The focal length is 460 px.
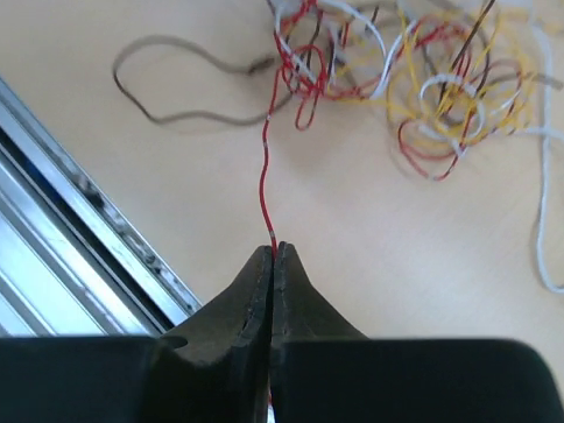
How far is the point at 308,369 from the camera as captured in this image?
3.3cm

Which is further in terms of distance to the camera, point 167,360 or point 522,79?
point 522,79

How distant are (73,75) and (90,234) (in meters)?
0.092

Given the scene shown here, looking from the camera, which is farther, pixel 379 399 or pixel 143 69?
pixel 143 69

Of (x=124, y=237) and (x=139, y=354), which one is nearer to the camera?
(x=139, y=354)

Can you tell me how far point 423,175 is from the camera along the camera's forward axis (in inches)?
10.33

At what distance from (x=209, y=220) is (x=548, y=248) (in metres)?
0.195

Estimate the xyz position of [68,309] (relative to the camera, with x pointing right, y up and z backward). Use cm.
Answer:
(-11.9, -5.4, -25.8)

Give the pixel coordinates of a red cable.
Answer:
(266, 164)

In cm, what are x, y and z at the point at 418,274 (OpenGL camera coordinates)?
(7.8, -3.6, -26.0)

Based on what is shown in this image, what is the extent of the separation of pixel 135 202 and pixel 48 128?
66mm

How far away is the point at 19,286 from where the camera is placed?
0.850ft

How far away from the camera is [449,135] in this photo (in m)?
0.263

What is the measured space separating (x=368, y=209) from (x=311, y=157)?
44mm

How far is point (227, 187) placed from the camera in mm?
262

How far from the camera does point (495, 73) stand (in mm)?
265

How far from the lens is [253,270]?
0.386ft

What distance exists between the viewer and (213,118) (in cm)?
26.3
